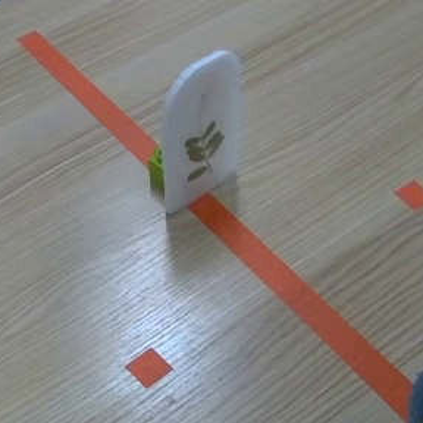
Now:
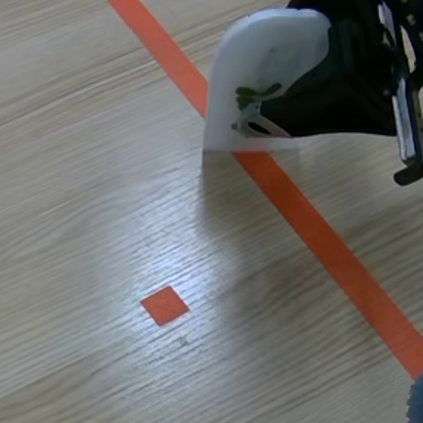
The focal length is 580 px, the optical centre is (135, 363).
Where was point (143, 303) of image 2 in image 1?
[128, 367]
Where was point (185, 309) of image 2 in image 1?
[169, 368]
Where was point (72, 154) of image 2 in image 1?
[45, 233]
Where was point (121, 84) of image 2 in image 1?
[84, 162]
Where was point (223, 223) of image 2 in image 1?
[195, 282]
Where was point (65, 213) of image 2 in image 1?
[44, 290]
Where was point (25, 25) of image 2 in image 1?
out of view
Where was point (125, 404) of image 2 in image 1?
out of view
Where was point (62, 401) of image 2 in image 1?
out of view
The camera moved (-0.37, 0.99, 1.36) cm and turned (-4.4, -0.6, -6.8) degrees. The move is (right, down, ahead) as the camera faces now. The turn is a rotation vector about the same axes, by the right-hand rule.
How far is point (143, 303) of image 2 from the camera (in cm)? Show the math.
Match in image 1: (128, 367)
Lens distortion: small
Without the rotation = (128, 367) rotated by (4.4, 0.6, 6.8) degrees = (136, 322)
Shift in y = 322 - 303 = 19 px
Pixels from centre = 322 - 363 = -41 px
Depth = (focal length · move down - pixels from centre · move ahead) / shift = (580 · 0.99 - (-41) · 1.36) / 19 = (574.2 - (-55.76)) / 19 = 629.96 / 19 = 33.2 cm
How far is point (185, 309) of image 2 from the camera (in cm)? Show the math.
Match in image 1: (169, 368)
Lens distortion: small
Without the rotation = (169, 368) rotated by (4.4, 0.6, 6.8) degrees = (177, 328)
Shift in y = 328 - 309 = 19 px
Pixels from centre = 328 - 363 = -35 px
Depth = (focal length · move down - pixels from centre · move ahead) / shift = (580 · 0.99 - (-35) · 1.36) / 19 = (574.2 - (-47.6)) / 19 = 621.8 / 19 = 32.7 cm
